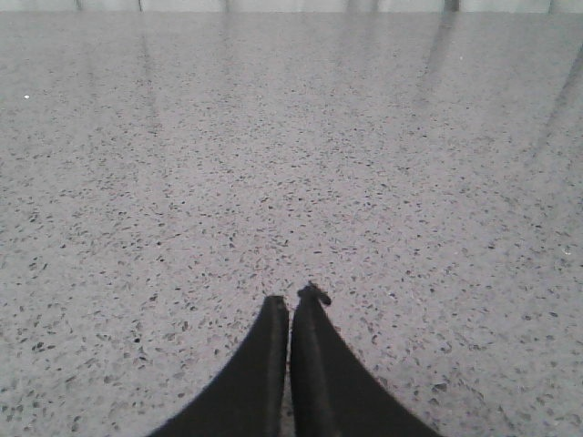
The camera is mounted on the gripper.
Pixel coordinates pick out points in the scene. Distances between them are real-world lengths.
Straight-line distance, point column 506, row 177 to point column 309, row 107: 14.7 cm.
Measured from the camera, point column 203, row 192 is 24.0 cm away.
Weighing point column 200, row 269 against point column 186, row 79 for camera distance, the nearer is point column 200, row 269.
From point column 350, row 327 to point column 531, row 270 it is 8.9 cm.
